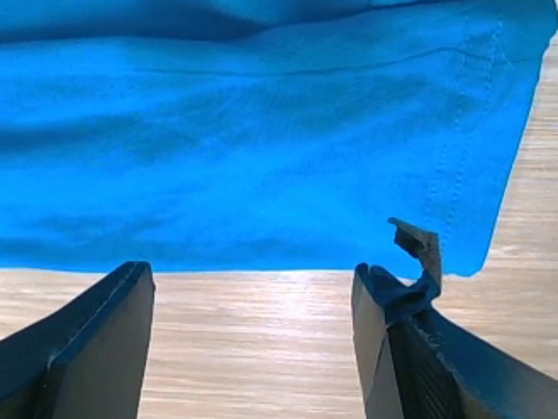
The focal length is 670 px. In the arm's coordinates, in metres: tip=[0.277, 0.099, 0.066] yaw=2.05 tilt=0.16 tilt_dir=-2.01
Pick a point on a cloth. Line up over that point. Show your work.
Cloth: pixel (43, 27)
Where the gripper would land: (270, 138)
Gap right in the picture ≈ -0.060 m
Gap up in the picture ≈ 0.030 m
Picture right, in the arm's axes = (cos(yaw), sin(yaw)) = (cos(2.05), sin(2.05)) = (-0.461, 0.887)
Picture up, in the arm's axes = (-sin(yaw), cos(yaw)) = (-0.887, -0.461)
Move = gap right · picture right + gap up · picture up = -0.060 · (-0.461, 0.887) + 0.030 · (-0.887, -0.461) = (0.001, -0.067) m
New position = tip + move = (0.277, 0.099) + (0.001, -0.067) = (0.278, 0.032) m
Distance to move = √(0.001² + (-0.067)²) = 0.067 m
Lined up before moving (within 0.02 m)? 0.067 ≥ 0.02, so no
